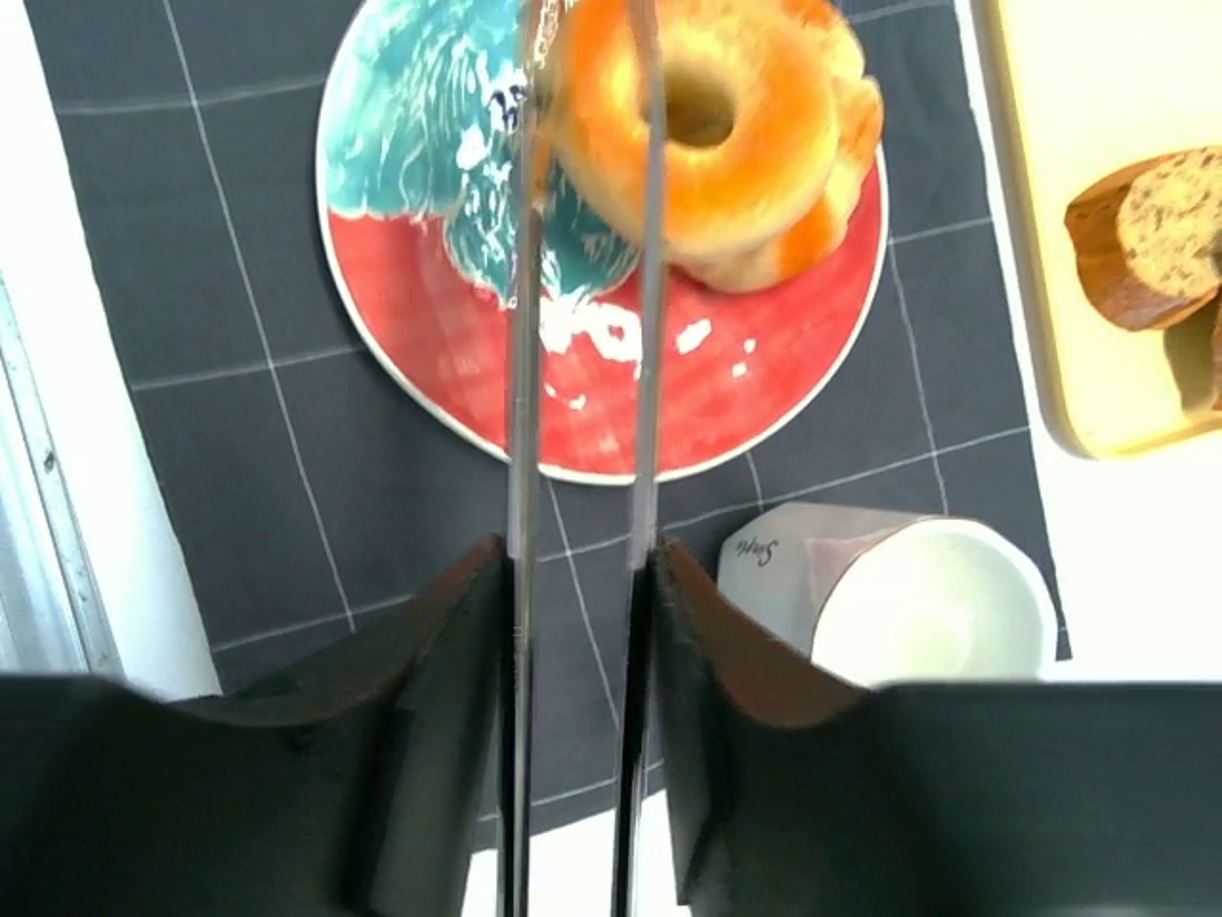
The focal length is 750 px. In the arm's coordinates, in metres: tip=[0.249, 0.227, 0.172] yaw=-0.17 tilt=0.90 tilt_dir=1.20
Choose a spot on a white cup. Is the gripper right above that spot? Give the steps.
White cup: pixel (917, 602)
Where the gripper would land: (504, 507)
Error right in the picture: about 0.118 m
Error up in the picture: about -0.025 m
Picture right, in the arm's axes = (cos(yaw), sin(yaw)) = (cos(-0.17), sin(-0.17)) = (0.986, -0.169)
Picture up, in the arm's axes = (-sin(yaw), cos(yaw)) = (0.169, 0.986)
Move = error right * picture right + error up * picture up = 0.118 * (0.986, -0.169) + (-0.025) * (0.169, 0.986) = (0.112, -0.045) m
Goal = tip + move = (0.249, 0.227) + (0.112, -0.045) = (0.361, 0.182) m
Distance to move = sqrt(0.112^2 + (-0.045)^2) = 0.121 m
Lined up (within 0.02 m)? 0.121 >= 0.02, so no
